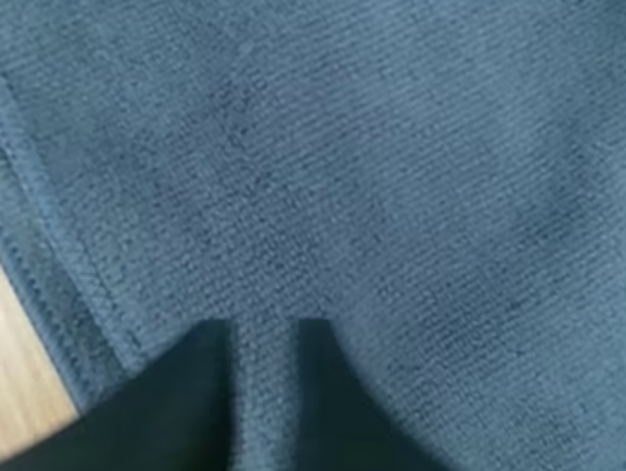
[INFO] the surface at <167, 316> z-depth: 15.1 cm.
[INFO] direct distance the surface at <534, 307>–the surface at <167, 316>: 8.2 cm.
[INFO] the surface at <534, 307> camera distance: 16.5 cm.
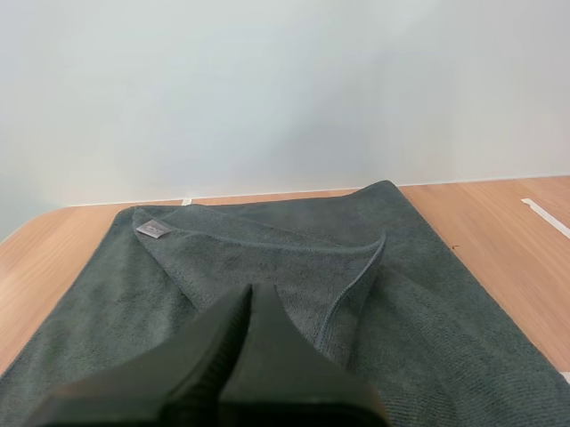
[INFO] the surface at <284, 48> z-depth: 39.6 cm.
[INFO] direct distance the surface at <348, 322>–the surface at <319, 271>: 7.6 cm.
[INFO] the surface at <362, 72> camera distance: 41.3 cm.
